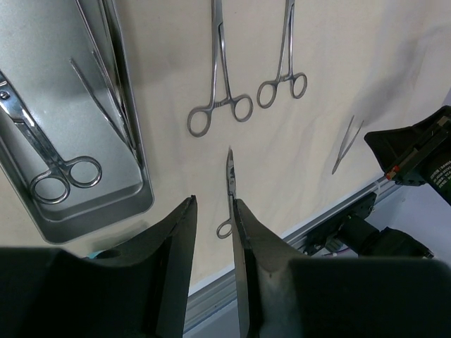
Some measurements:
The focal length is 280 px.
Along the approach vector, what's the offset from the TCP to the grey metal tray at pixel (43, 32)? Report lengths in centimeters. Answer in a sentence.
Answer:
The grey metal tray is 9cm ahead.
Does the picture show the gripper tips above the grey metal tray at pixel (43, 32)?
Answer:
No.
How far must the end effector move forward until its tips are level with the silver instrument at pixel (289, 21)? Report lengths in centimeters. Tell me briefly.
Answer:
20cm along the approach axis.
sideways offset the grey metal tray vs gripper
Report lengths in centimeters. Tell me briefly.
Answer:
11cm left, approximately.
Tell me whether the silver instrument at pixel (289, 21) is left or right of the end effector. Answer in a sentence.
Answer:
It's right for the silver instrument at pixel (289, 21).
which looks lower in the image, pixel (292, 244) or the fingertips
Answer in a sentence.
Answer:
In the image, pixel (292, 244) appears lower than the fingertips.
